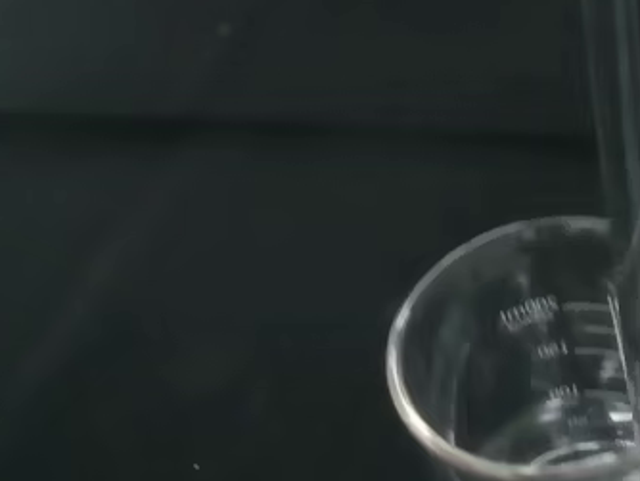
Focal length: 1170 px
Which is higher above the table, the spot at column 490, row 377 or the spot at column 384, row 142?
The spot at column 490, row 377 is higher.
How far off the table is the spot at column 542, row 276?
Its height is 8.2 centimetres.
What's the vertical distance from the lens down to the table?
It's 27.9 centimetres up.
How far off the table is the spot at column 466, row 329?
It's 7.8 centimetres up.
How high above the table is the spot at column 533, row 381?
Its height is 5.1 centimetres.
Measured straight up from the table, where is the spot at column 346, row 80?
It's 0.0 centimetres up.
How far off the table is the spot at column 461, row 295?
It's 8.6 centimetres up.
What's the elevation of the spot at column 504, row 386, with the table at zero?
It's 5.5 centimetres up.
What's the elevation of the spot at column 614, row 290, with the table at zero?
It's 7.7 centimetres up.
